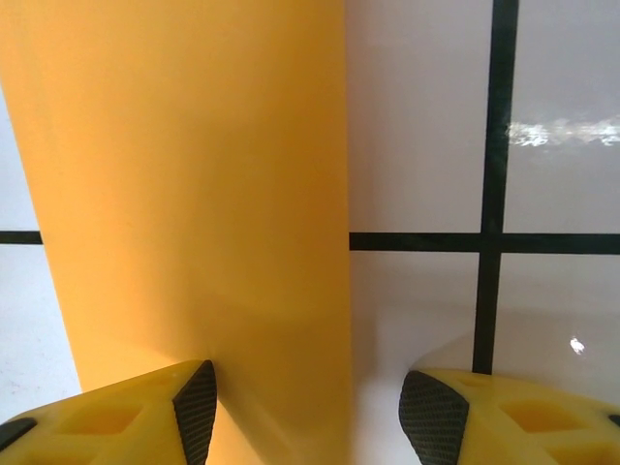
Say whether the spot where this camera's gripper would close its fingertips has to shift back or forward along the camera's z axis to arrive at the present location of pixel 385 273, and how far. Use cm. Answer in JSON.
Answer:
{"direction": "back", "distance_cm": 2.0}

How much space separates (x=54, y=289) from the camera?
98 mm

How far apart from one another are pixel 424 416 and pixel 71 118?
9.1 cm

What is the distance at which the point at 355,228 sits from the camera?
7.2 centimetres

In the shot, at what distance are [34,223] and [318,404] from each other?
80 millimetres

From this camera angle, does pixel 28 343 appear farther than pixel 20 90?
Yes

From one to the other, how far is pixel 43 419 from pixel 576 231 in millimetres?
95

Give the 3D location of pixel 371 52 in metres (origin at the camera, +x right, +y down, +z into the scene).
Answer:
(0.010, -0.030, 0.061)

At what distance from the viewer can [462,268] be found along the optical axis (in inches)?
2.73

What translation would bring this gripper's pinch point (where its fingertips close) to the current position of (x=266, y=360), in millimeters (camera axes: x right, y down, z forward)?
(-11, -8, -11)

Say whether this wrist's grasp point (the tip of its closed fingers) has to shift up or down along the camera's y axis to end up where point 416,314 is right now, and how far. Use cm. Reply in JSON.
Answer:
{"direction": "up", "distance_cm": 1.9}

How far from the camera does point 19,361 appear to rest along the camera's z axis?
11.1cm

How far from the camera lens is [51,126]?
0.077 m

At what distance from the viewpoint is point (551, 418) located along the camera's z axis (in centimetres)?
6.6

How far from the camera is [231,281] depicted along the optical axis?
0.254 ft

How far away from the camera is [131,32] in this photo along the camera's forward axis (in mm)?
66

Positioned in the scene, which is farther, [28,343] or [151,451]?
[28,343]

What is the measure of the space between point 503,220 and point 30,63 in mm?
93

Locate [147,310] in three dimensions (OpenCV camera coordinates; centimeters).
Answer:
(-3.7, 1.7, 8.6)

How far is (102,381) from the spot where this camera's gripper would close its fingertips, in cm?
5.6

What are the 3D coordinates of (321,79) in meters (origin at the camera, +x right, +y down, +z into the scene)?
(0.002, -0.025, 0.062)

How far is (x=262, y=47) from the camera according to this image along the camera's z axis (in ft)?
0.202

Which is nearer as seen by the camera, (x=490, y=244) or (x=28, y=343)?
(x=490, y=244)

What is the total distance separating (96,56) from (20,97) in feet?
0.070

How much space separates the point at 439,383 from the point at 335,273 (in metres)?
0.030
